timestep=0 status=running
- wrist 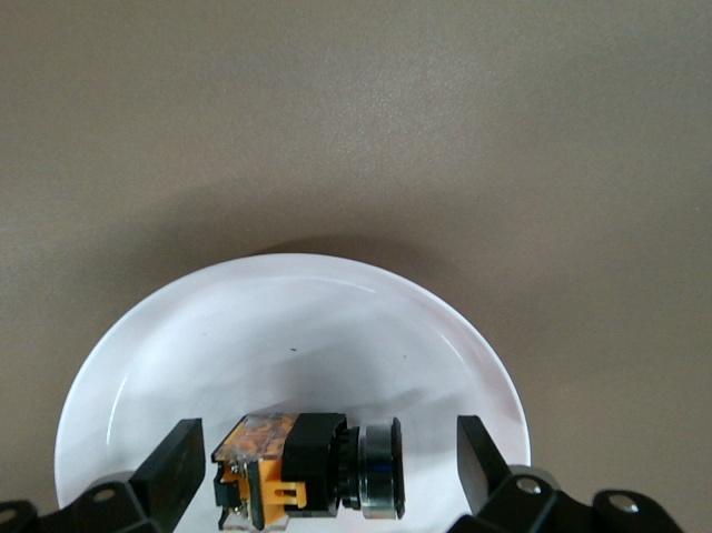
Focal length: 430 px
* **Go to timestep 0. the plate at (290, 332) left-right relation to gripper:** Left
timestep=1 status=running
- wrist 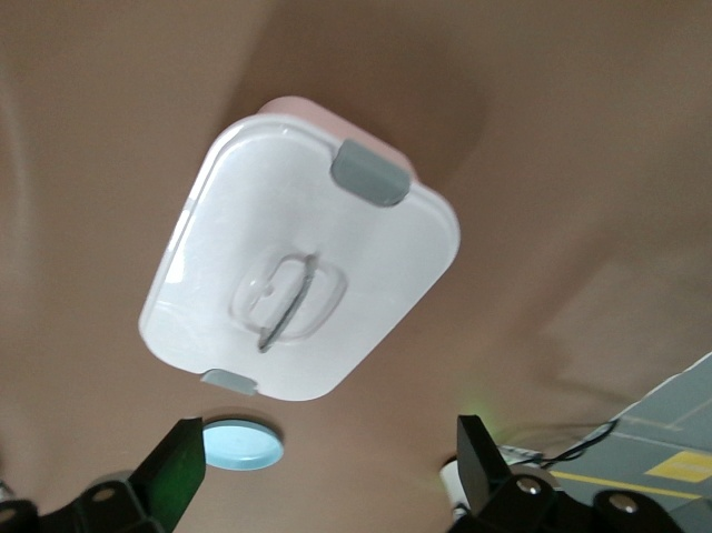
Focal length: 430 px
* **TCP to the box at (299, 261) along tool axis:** 24 cm
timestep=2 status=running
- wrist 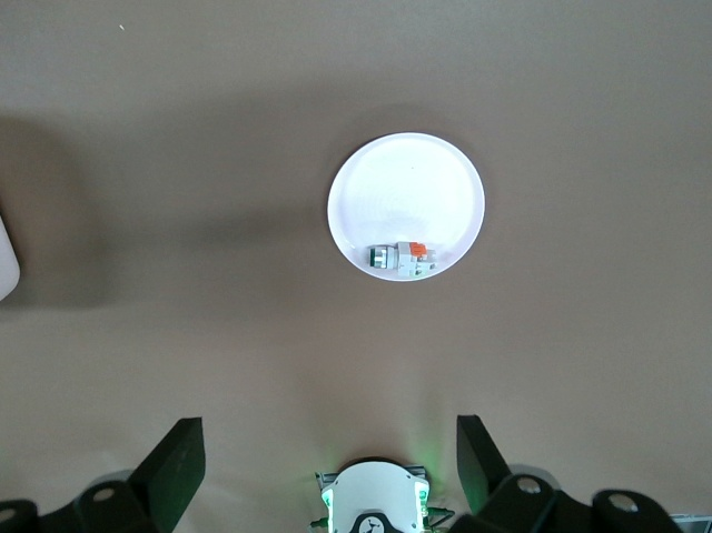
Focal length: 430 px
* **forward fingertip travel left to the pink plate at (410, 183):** 36 cm
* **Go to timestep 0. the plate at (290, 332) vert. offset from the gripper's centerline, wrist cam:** 3 cm up
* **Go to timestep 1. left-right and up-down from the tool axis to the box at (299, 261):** 4 cm to the left; 4 cm up
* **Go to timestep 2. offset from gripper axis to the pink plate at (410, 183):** 8 cm to the right; 12 cm up
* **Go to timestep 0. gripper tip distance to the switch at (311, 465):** 2 cm
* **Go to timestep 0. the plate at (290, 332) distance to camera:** 17 cm
